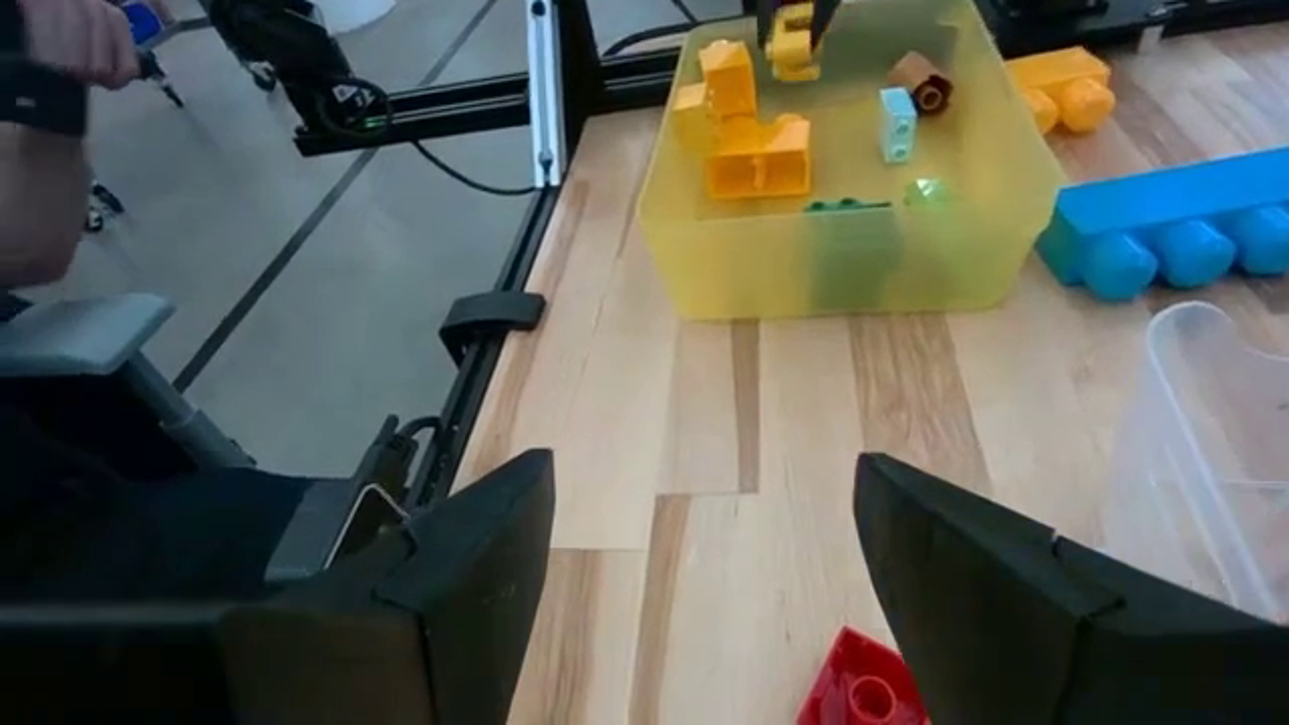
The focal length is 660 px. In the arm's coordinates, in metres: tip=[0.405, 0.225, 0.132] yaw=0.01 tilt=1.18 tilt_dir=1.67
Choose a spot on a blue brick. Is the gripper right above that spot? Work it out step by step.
Blue brick: at (1183, 222)
Spot straight below the gripper: below the image
Gap right in the image ≈ 0.213 m
Gap up in the image ≈ 0.191 m
Image right, in the arm's axes = (cos(yaw), sin(yaw)) = (cos(0.01), sin(0.01)) = (1.000, 0.010)
Image up, in the arm's axes = (-sin(yaw), cos(yaw)) = (-0.010, 1.000)
Move = gap right × image right + gap up × image up = 0.213 × (1.000, 0.010) + 0.191 × (-0.010, 1.000) = (0.211, 0.193) m
Goal = tip + move = (0.405, 0.225) + (0.211, 0.193) = (0.616, 0.418) m
Length of the move = √(0.211² + 0.193²) = 0.286 m
Lined up (within 0.02 m)? 0.286 ≥ 0.02, so no
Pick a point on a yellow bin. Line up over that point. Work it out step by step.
Yellow bin: at (758, 258)
Spot straight below the gripper: below the image
Gap right in the image ≈ 0.024 m
Gap up in the image ≈ 0.193 m
Image right, in the arm's axes = (cos(yaw), sin(yaw)) = (cos(0.01), sin(0.01)) = (1.000, 0.010)
Image up, in the arm's axes = (-sin(yaw), cos(yaw)) = (-0.010, 1.000)
Move = gap right × image right + gap up × image up = 0.024 × (1.000, 0.010) + 0.193 × (-0.010, 1.000) = (0.022, 0.193) m
Goal = tip + move = (0.405, 0.225) + (0.022, 0.193) = (0.427, 0.418) m
Length of the move = √(0.022² + 0.193²) = 0.194 m
Already lined up (within 0.02 m)? 0.194 ≥ 0.02, so no
